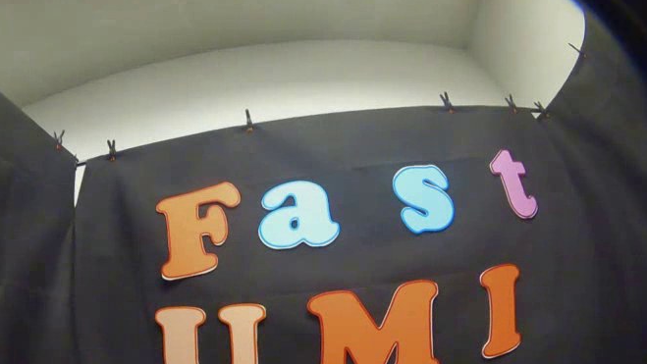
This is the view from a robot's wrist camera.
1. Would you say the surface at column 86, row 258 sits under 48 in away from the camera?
Yes
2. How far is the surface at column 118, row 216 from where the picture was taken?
83.8 cm
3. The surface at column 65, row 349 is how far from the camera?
52.8 cm
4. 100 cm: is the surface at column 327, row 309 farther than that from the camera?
No
